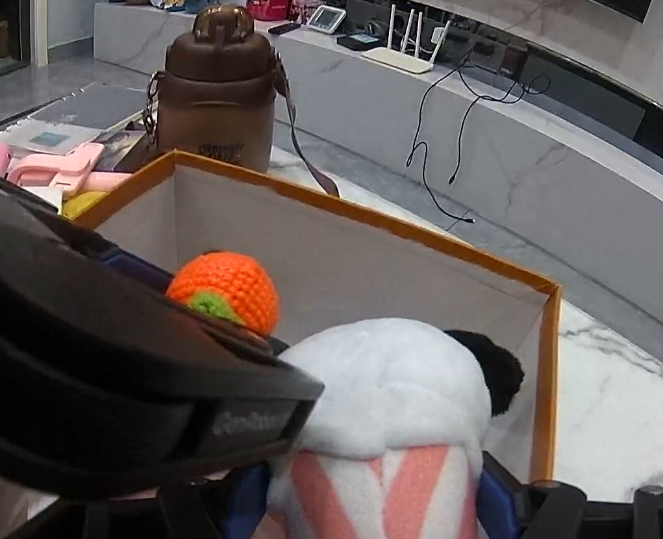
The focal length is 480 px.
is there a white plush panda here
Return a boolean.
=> True
